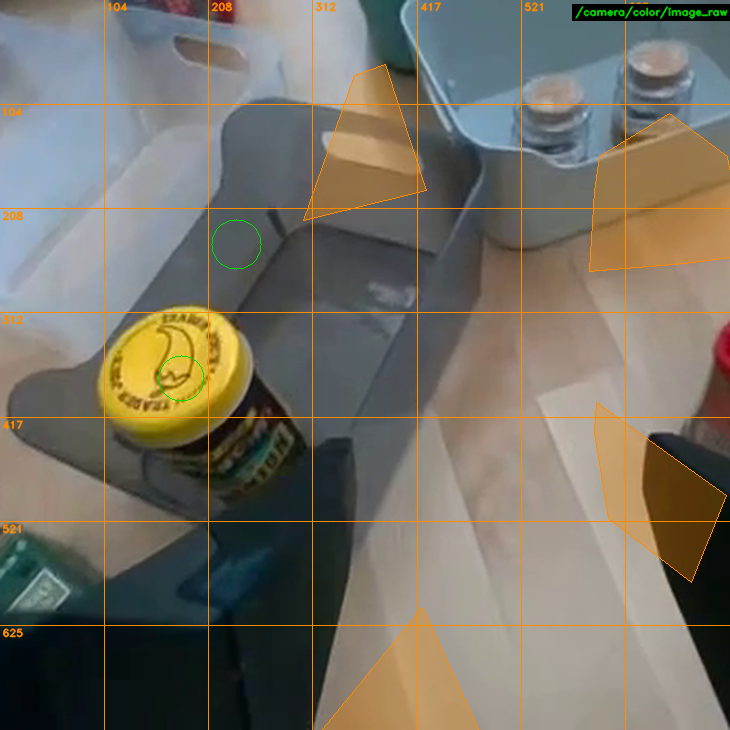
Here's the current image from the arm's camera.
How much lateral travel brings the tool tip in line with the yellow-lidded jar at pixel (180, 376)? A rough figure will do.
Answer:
left: 93 mm
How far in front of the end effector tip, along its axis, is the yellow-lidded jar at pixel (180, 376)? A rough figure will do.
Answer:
106 mm
